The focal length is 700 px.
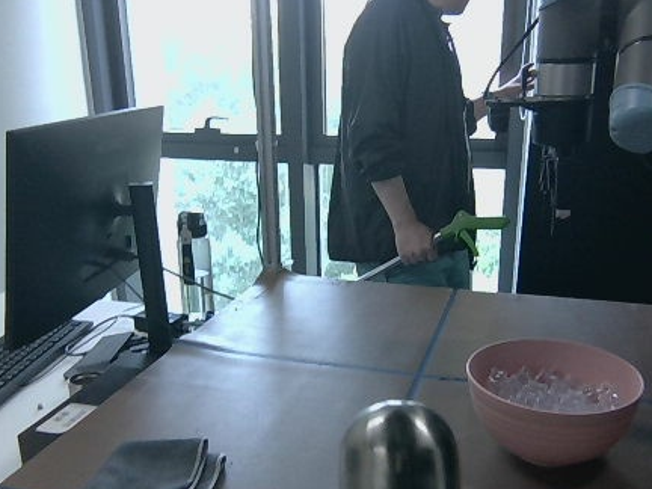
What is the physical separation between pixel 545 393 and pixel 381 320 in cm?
45.7

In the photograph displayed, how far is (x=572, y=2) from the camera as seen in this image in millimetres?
852

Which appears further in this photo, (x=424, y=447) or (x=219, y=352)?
(x=219, y=352)

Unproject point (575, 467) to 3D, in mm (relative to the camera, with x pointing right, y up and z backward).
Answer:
(284, -253, -775)

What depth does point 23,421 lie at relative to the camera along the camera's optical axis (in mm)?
1114

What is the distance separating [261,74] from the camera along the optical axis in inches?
54.54

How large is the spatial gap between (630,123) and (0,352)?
46.07 inches

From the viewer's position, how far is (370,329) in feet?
3.926

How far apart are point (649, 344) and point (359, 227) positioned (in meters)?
0.825

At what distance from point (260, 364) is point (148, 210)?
1.201 ft

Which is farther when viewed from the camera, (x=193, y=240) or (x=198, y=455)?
(x=193, y=240)

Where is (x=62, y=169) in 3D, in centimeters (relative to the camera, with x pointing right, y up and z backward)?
(-40.3, 11.4, -110.3)

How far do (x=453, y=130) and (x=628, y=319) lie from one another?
70.4cm

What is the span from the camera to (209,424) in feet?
2.935

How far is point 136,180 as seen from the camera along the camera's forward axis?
4.486 ft

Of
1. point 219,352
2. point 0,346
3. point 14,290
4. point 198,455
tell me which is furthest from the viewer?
point 0,346

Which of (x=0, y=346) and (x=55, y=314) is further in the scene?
(x=0, y=346)

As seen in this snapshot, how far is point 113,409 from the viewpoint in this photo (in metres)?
0.944

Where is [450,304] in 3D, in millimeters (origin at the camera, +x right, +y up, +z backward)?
(236, -113, -1316)

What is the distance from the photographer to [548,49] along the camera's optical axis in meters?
0.879

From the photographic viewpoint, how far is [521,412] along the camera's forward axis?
0.720 m

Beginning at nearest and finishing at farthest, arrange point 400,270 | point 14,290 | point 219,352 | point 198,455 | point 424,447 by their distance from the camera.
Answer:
point 424,447 < point 198,455 < point 14,290 < point 219,352 < point 400,270

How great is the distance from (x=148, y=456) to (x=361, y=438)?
2.395 feet
